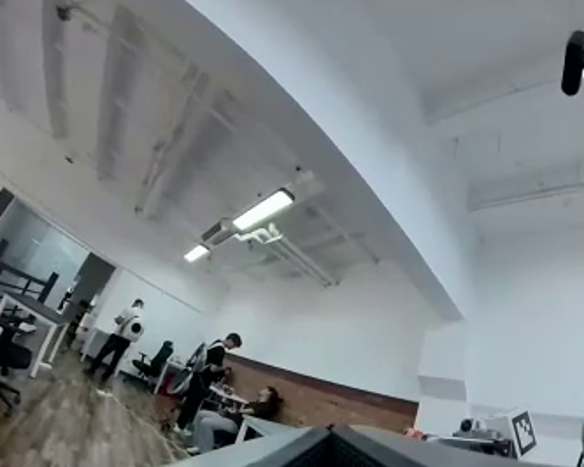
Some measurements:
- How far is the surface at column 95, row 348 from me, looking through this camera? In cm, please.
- 443.8cm.
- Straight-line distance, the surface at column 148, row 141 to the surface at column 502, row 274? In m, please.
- 5.021m.
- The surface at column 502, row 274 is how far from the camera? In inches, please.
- 76.3in.
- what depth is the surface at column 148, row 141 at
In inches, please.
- 159.2in.
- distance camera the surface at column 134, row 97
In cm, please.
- 341.4cm.
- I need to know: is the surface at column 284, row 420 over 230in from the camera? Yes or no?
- No.
